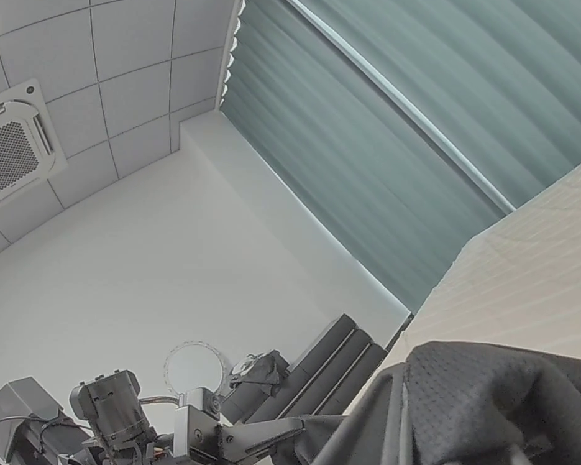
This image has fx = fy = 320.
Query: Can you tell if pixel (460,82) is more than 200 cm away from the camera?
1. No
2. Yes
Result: 1.
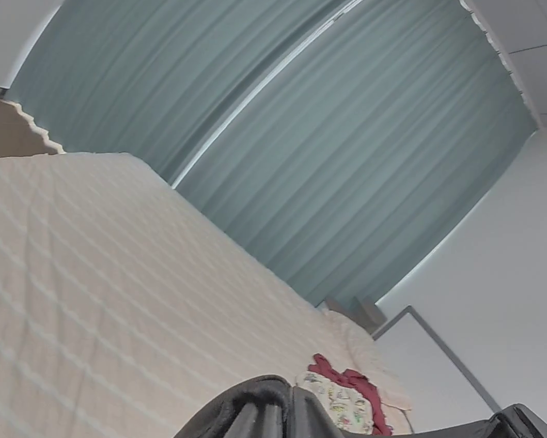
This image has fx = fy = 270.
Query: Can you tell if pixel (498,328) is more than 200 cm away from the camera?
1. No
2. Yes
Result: 1.
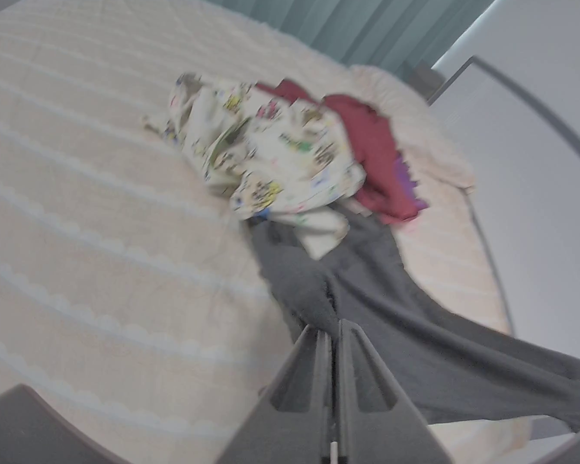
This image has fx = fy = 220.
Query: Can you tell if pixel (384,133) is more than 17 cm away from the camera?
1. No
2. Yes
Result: 2.
